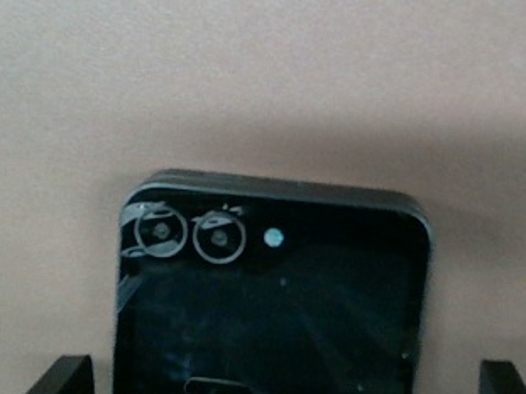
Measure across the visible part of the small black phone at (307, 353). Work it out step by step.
Actual span ≈ 6.9 cm
Opposite edges: (115, 334), (417, 364)
Span in pixels = √((417 - 115)² + (364 - 334)²) = 303 px
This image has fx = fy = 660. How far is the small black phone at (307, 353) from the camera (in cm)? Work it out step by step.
Depth = focal length · actual span / span in pixels = 660 · 6.9 / 303 = 15.0 cm
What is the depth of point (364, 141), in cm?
15.9
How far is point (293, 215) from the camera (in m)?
0.145
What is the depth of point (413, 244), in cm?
14.6
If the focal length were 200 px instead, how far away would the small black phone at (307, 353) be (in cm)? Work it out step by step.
Depth = focal length · actual span / span in pixels = 200 · 6.9 / 303 = 4.6 cm
